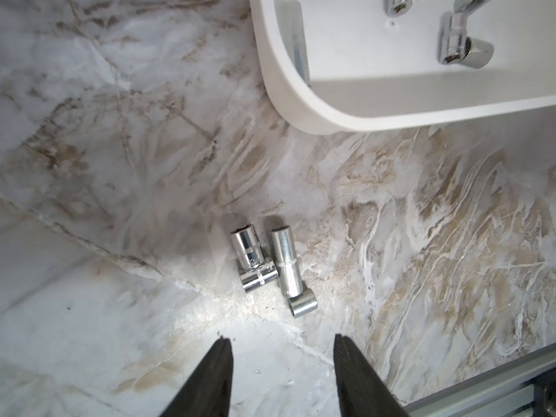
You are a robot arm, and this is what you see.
Input: Kindly provide the distance between the white storage box located at (315, 115) and the spot at pixel (232, 188). Round it.
Output: ~0.08 m
Input: What's the depth to the spot at pixel (128, 326)? Round it.
Output: ~0.16 m
Input: what is distance between the spot at pixel (294, 125) and the spot at pixel (309, 119)
Round it.
Output: ~0.03 m
Input: Of the white storage box located at (315, 115) and the spot at pixel (232, 188), which one is farther from the camera?
Output: the spot at pixel (232, 188)
